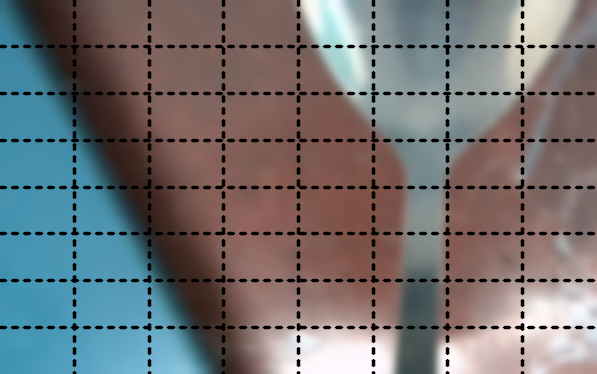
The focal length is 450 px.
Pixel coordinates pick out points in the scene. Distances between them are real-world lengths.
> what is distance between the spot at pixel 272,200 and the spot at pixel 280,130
approx. 1.7 centimeters
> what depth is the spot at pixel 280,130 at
approx. 12.1 centimeters
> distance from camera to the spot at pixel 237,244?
approx. 12.8 centimeters
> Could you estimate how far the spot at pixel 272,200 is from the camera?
approx. 12.4 centimeters
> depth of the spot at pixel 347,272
approx. 12.2 centimeters
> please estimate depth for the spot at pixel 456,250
approx. 11.5 centimeters
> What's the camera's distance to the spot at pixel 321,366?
approx. 12.8 centimeters
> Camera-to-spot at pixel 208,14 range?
approx. 12.1 centimeters
